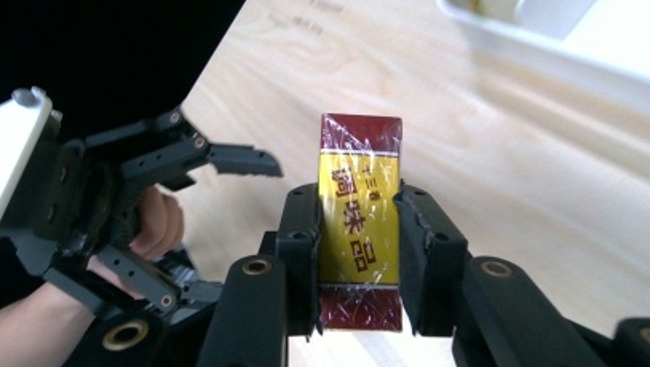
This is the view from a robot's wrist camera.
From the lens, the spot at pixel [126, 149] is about 19.5 centimeters away.
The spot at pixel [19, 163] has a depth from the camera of 13.8 centimeters.
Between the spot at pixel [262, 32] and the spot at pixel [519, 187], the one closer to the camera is the spot at pixel [519, 187].
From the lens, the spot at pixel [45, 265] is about 16.8 centimeters away.
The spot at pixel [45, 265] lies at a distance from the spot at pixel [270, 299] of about 16.8 centimeters.
